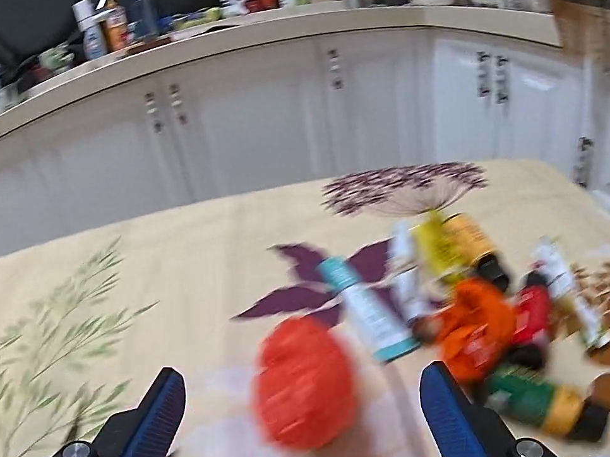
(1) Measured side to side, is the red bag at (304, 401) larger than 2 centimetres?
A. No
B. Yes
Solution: B
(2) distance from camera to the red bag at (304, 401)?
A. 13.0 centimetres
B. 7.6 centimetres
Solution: A
